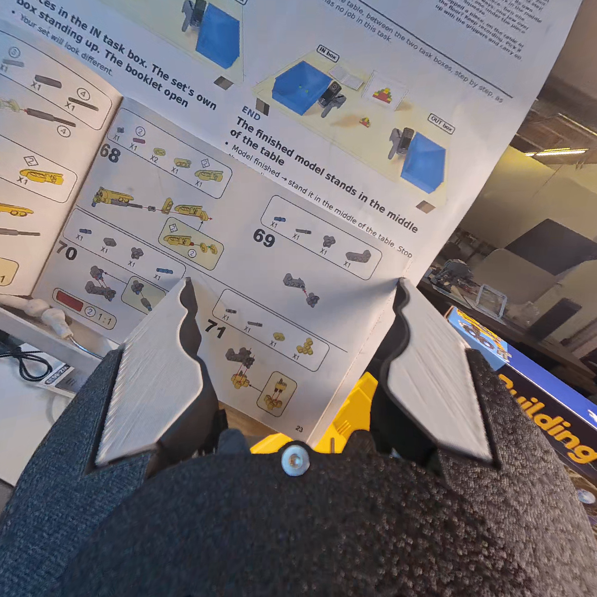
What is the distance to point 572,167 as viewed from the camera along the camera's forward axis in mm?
2966

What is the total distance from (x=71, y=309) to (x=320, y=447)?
1.014 ft

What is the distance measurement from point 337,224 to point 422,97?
8.4 cm

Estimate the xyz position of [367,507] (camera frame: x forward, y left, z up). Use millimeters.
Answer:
(45, -12, -38)

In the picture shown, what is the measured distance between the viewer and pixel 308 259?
0.463 ft

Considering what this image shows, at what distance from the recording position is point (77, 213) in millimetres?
140

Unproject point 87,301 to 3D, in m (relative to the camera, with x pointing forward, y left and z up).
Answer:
(0.142, 0.120, -0.002)

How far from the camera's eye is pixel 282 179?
0.464 ft

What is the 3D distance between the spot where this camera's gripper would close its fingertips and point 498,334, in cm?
144.5

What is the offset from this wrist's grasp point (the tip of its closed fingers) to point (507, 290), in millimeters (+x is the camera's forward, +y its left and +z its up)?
(1267, -1185, 32)

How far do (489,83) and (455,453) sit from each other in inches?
7.41

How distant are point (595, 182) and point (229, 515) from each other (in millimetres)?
4568

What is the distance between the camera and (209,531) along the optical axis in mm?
42

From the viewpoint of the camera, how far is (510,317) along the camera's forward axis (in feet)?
4.675

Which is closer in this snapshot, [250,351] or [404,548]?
[404,548]

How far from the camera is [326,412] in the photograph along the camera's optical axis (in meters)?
0.148

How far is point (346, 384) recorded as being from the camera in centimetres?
14.6

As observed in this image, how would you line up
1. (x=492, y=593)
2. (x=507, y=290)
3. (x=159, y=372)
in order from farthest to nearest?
1. (x=507, y=290)
2. (x=159, y=372)
3. (x=492, y=593)

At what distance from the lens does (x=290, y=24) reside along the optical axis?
0.137 m

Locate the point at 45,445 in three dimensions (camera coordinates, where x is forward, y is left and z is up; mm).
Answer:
(57, 58, -34)

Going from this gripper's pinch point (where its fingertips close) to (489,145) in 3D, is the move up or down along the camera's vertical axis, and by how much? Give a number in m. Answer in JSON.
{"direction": "up", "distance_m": 0.070}

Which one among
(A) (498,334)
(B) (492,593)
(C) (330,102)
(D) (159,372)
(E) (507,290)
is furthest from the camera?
(E) (507,290)

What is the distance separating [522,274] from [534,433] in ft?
5.679

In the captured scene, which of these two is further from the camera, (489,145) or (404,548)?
(489,145)

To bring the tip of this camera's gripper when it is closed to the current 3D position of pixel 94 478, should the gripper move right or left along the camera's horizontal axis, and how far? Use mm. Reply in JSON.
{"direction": "left", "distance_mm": 43}

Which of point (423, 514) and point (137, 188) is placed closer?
point (423, 514)

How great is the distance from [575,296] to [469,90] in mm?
3776
